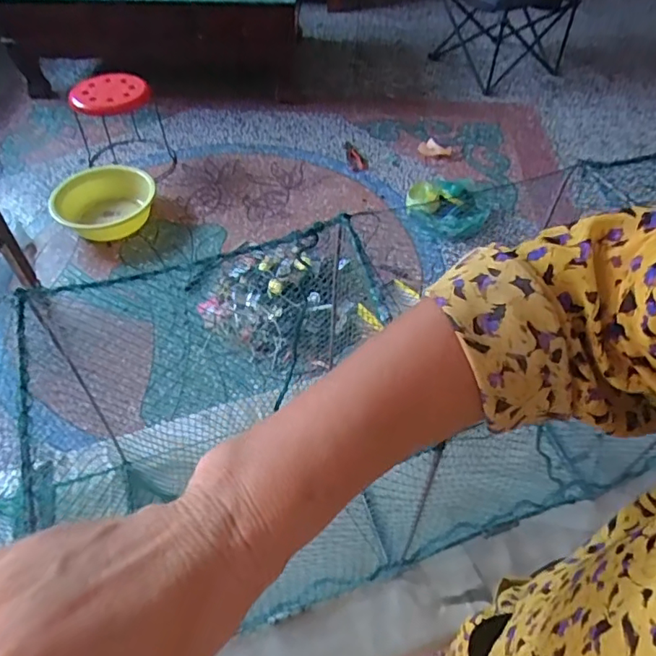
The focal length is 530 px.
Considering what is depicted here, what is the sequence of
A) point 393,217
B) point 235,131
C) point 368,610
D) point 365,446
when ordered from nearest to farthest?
1. point 365,446
2. point 368,610
3. point 393,217
4. point 235,131

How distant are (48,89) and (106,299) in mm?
1205

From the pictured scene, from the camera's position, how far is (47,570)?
167 mm

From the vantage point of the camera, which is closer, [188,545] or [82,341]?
[188,545]

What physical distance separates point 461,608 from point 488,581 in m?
0.037

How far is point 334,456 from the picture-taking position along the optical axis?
0.659 ft

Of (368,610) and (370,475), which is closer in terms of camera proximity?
(370,475)

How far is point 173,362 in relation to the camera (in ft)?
4.680

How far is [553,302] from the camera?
0.224m

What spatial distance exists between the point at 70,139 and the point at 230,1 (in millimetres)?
786

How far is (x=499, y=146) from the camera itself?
2.261 meters

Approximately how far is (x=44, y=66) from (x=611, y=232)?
2.556 m

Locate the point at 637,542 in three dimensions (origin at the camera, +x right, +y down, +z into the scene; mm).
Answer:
(132, 92, 226)

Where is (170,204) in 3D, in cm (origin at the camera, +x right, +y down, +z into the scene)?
(-54.7, -42.7, 182.7)

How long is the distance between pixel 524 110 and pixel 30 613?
2.828m

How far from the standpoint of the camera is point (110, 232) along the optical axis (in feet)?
5.598

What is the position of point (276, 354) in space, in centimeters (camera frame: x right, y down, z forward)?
(-14.2, 7.3, 145.2)

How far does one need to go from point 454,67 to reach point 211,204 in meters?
1.543

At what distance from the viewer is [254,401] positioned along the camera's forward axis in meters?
1.449

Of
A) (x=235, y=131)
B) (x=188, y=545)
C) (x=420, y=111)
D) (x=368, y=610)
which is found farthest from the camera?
(x=420, y=111)

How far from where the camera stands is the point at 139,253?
1.714 meters

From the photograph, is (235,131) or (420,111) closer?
(235,131)

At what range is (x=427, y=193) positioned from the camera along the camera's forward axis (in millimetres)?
1928
